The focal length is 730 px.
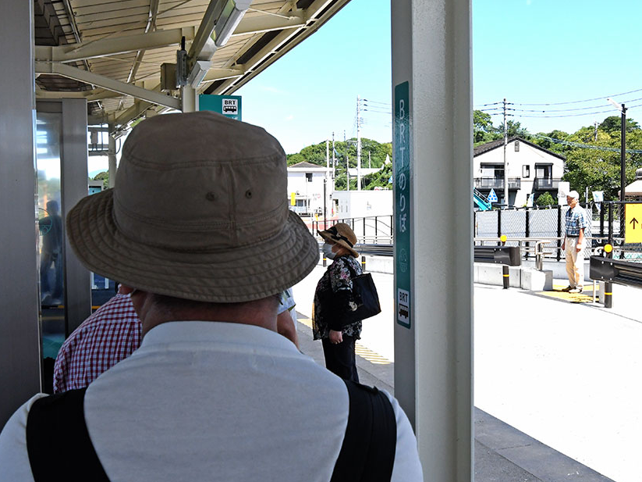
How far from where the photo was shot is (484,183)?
7704 centimetres

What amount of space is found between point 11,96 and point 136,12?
20.5 ft

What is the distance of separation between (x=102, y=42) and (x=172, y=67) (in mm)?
2055

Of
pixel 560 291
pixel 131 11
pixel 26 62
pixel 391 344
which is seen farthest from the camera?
pixel 560 291

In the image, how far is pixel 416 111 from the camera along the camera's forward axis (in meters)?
2.99

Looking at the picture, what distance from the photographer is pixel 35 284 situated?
2.28m

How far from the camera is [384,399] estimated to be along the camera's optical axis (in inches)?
38.8

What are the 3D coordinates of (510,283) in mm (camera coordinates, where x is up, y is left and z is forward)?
(-864, -3815, 14485)

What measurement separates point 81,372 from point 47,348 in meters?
3.35

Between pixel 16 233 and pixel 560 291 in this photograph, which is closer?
pixel 16 233

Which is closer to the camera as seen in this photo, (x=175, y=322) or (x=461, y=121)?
(x=175, y=322)

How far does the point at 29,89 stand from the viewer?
7.35 feet

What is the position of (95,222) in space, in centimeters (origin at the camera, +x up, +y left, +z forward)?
(3, 34, 111)

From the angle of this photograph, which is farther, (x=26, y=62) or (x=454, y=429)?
(x=454, y=429)

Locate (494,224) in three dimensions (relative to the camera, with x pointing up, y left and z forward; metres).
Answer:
(0.81, -8.61, 35.67)

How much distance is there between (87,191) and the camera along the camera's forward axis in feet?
20.7

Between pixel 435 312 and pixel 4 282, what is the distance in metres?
1.66

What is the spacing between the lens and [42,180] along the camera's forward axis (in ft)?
20.6

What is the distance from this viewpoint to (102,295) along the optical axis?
7008 millimetres

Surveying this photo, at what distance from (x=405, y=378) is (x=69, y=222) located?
88.4 inches

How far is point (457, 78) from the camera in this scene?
3.03 m

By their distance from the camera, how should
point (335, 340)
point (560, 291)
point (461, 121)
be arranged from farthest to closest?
point (560, 291) → point (335, 340) → point (461, 121)

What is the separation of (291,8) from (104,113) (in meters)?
8.70
